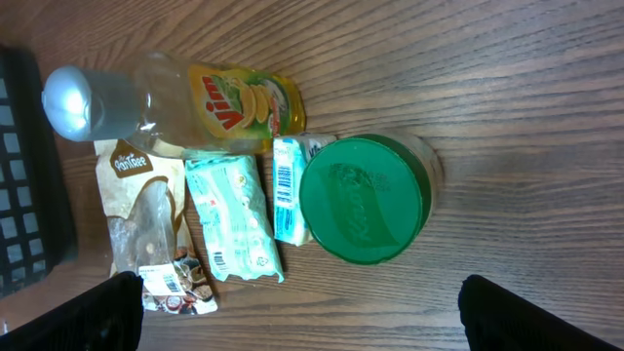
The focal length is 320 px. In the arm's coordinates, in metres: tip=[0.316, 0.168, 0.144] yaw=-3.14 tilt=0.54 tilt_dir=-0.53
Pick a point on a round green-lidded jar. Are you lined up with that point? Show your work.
Round green-lidded jar: at (366, 199)
Spot straight below the gripper: (374, 224)
Gap right in the image ≈ -0.005 m
Gap up in the image ≈ 0.012 m
Image right, in the arm's axes = (cos(yaw), sin(yaw)) = (cos(-3.14), sin(-3.14)) = (-1.000, -0.002)
Image up, in the arm's axes = (-sin(yaw), cos(yaw)) = (0.002, -1.000)
Move = gap right × image right + gap up × image up = -0.005 × (-1.000, -0.002) + 0.012 × (0.002, -1.000) = (0.005, -0.012) m
Target = tip + move = (0.316, 0.168) + (0.005, -0.012) = (0.321, 0.156) m
Length of the move = √(0.005² + (-0.012)²) = 0.013 m
Lined up (within 0.02 m)? 0.013 < 0.02, so yes
